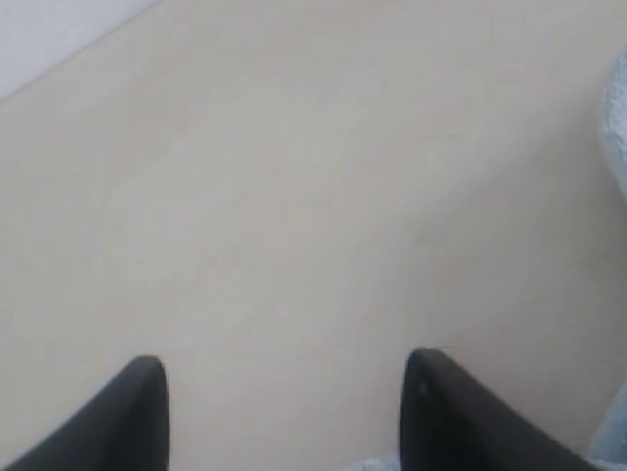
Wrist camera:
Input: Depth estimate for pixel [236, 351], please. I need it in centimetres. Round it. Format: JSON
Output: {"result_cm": 29}
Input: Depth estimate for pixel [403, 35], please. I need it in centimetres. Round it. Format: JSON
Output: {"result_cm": 35}
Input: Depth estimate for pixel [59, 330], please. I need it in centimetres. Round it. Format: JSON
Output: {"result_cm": 34}
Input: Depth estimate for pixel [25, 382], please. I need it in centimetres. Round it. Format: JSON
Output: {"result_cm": 33}
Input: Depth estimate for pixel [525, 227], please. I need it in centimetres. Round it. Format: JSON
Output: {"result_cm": 28}
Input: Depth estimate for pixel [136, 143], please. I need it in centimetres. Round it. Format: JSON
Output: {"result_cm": 38}
